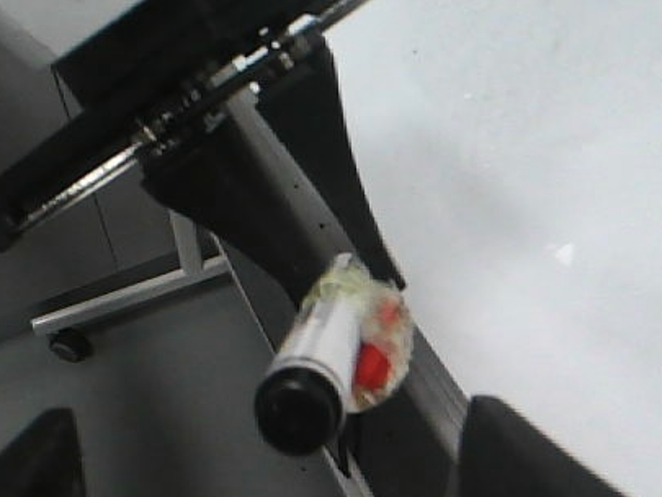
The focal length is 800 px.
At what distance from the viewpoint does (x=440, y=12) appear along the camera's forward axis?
39.5cm

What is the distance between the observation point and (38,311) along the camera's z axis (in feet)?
4.793

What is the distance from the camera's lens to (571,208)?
1.073 ft

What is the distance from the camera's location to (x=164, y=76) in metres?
0.201

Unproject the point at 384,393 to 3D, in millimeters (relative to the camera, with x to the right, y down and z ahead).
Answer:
(12, 33, 182)

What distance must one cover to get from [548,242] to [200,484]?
110.0 cm

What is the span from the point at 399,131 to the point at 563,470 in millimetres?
312

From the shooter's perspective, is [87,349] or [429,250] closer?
[429,250]

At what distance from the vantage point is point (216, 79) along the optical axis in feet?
0.698

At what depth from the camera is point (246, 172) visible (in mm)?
215

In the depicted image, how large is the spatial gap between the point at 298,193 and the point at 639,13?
18.6cm

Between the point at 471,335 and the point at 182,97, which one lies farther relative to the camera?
the point at 471,335

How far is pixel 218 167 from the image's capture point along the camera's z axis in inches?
8.40

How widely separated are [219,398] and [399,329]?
1.253 meters

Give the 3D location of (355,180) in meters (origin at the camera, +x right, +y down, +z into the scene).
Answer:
(0.007, -0.019, 0.222)

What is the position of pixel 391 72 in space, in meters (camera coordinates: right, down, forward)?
(0.030, -0.089, 0.406)

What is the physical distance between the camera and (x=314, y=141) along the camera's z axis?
0.718 feet

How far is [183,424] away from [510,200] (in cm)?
113.5

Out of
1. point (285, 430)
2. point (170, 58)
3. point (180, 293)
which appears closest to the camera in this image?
point (285, 430)

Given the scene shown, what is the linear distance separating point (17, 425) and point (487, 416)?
146.9 cm

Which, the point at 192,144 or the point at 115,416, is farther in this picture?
the point at 115,416

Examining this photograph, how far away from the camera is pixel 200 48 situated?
196 mm

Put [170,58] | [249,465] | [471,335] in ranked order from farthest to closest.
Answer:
[249,465]
[471,335]
[170,58]
